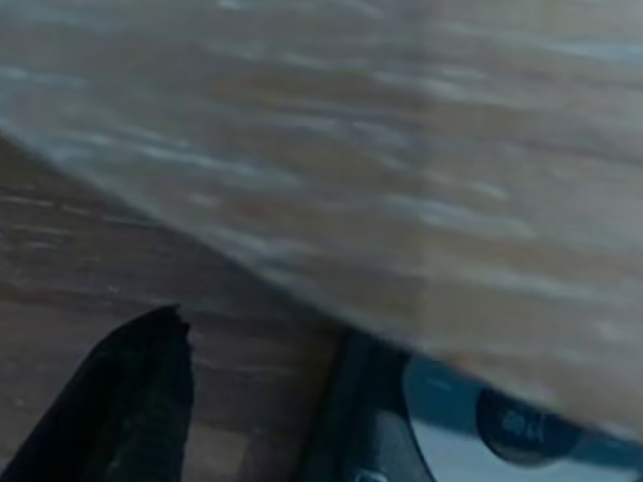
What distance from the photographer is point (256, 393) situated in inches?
6.13

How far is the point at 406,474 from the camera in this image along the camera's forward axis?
0.135 meters

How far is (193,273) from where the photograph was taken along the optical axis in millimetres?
155

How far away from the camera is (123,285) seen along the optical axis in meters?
0.156
